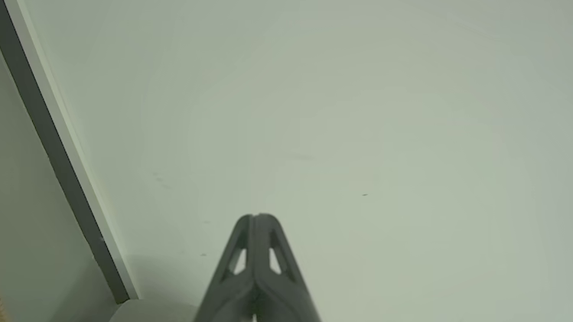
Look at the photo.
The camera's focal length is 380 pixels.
Need depth of the spot at x=361, y=195 from the camera.
a. 70 cm
b. 124 cm
Answer: a
Guess how far the spot at x=238, y=95 is from the lens.
a. 62 cm
b. 93 cm
c. 41 cm
d. 140 cm
Answer: a
What is the direct line distance between the spot at x=361, y=195 and the spot at x=460, y=37?
a. 50 cm
b. 29 cm
Answer: b
